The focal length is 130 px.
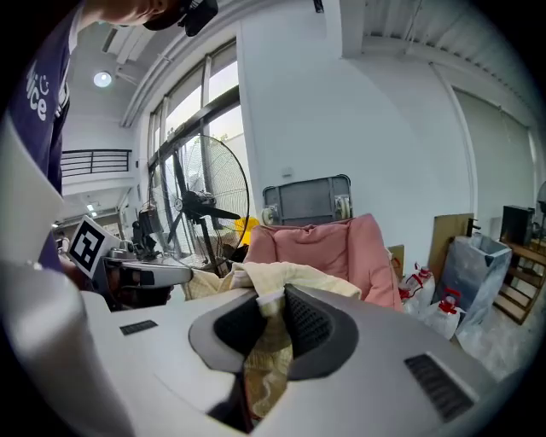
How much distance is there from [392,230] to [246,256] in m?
1.25

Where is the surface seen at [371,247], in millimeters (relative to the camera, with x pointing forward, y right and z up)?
(455, 398, -113)

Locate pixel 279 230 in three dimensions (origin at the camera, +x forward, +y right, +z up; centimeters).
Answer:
(70.9, 2.3, -6.1)

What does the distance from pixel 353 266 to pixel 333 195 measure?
54.1cm

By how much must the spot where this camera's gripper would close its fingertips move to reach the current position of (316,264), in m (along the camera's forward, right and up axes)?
(0.479, 0.207, -0.160)

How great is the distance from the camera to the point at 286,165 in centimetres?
115.4

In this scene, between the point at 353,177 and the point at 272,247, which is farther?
the point at 353,177

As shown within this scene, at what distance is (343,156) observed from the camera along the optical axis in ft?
3.19

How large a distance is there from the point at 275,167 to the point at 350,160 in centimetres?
67.7

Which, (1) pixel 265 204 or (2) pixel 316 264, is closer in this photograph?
(2) pixel 316 264

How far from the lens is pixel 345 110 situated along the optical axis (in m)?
0.86

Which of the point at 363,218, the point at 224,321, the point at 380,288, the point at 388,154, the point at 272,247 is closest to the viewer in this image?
the point at 224,321

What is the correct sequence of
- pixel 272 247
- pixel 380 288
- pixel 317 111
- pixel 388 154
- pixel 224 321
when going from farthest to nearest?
pixel 317 111 → pixel 388 154 → pixel 272 247 → pixel 380 288 → pixel 224 321

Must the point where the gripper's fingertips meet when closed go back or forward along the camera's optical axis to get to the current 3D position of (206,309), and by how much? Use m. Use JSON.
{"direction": "back", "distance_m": 0.045}

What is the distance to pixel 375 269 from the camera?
0.40 m

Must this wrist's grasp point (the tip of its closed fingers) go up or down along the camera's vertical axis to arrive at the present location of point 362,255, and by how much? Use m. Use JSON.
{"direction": "down", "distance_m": 0.098}

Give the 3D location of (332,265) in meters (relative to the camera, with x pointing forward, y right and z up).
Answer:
(0.563, 0.270, -0.218)

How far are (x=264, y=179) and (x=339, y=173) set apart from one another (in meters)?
0.71

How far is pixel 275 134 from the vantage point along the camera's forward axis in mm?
1123

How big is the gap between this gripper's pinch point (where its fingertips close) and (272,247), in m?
0.58

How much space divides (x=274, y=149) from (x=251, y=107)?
0.61 meters

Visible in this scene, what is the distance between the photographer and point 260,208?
4.272 feet

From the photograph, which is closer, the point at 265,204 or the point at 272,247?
the point at 272,247

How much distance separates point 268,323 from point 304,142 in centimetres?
127.1

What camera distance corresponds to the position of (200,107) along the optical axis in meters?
1.64

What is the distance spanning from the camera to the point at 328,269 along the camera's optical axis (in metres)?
0.57

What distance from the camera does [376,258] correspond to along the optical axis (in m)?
0.42
